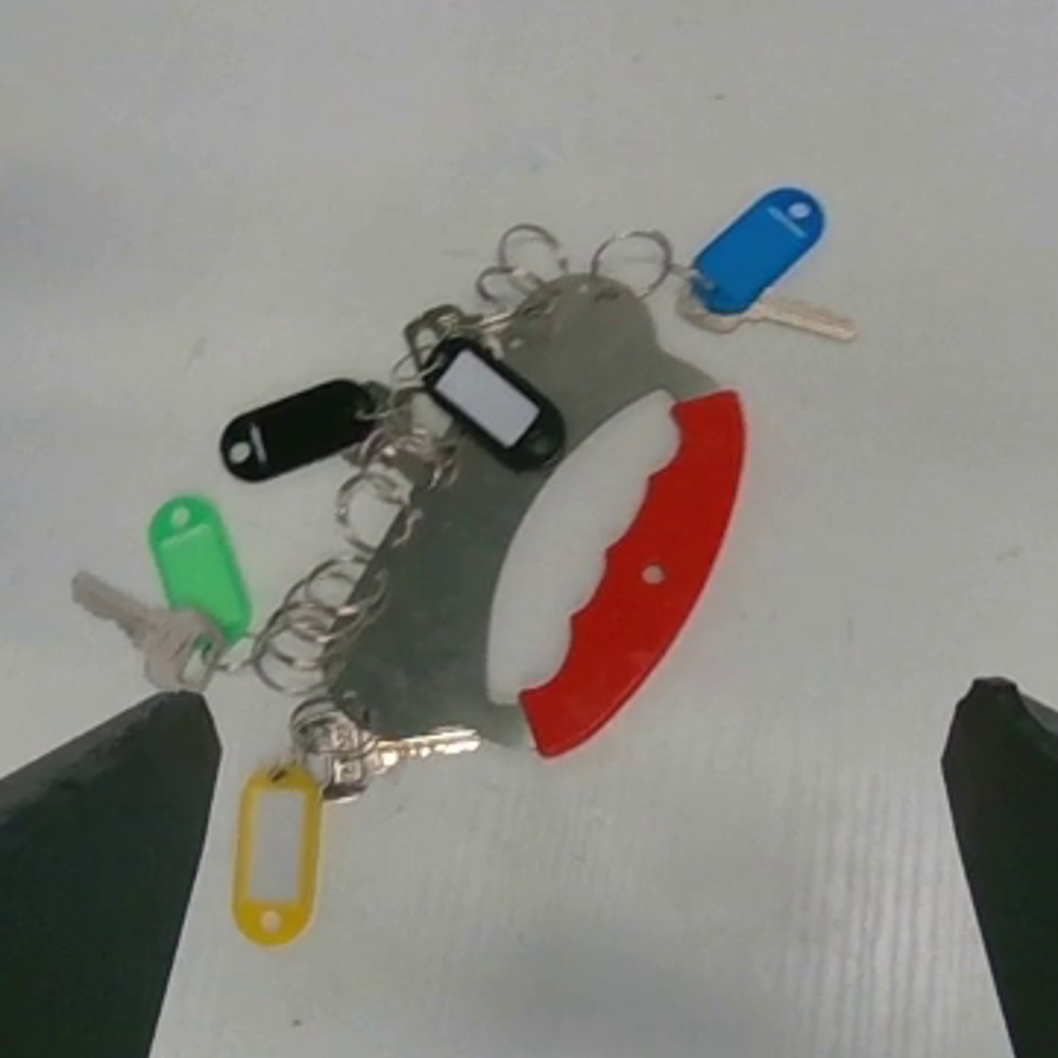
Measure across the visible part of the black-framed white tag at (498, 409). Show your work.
Actual span: about 4.9 cm
Edges: (431, 351), (556, 458)
Span in pixels = sqrt((556 - 431)^2 + (458 - 351)^2) = 165 px
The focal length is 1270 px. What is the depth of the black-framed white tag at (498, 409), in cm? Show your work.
Depth = focal length * actual span / span in pixels = 1270 * 4.9 / 165 = 37.7 cm
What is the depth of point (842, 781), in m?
0.343
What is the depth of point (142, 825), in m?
0.125
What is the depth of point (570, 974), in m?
0.335
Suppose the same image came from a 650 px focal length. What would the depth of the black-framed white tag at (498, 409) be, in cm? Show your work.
Depth = focal length * actual span / span in pixels = 650 * 4.9 / 165 = 19.3 cm
